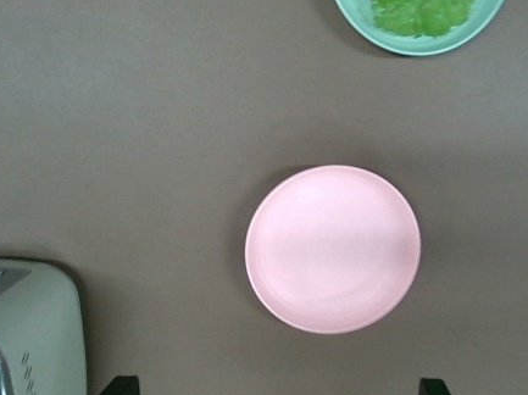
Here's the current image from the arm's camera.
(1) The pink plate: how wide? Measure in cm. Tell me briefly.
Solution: Just about 19.9 centimeters.
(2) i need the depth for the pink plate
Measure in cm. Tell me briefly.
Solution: Looks like 55.5 centimeters.
